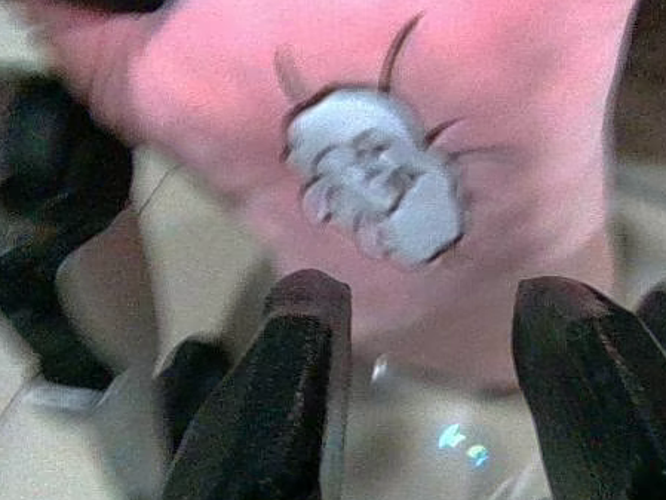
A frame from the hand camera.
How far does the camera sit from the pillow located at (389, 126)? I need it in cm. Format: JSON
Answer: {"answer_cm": 21.7}
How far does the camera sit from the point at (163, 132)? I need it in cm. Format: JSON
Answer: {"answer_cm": 26.9}
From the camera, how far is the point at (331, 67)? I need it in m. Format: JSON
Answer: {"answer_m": 0.213}
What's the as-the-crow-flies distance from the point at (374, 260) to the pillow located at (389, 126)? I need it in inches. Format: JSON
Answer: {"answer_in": 3.1}
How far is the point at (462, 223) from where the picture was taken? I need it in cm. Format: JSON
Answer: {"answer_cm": 24.2}
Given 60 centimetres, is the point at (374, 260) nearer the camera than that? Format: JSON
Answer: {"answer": true}
